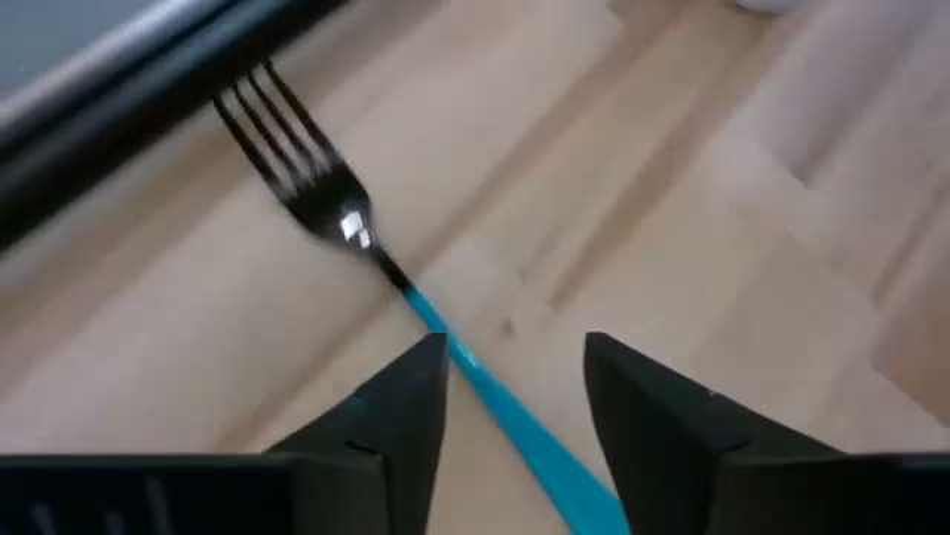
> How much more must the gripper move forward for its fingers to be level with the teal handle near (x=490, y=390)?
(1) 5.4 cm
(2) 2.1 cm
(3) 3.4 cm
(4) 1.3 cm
3
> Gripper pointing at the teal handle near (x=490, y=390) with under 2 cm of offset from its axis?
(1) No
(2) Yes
1
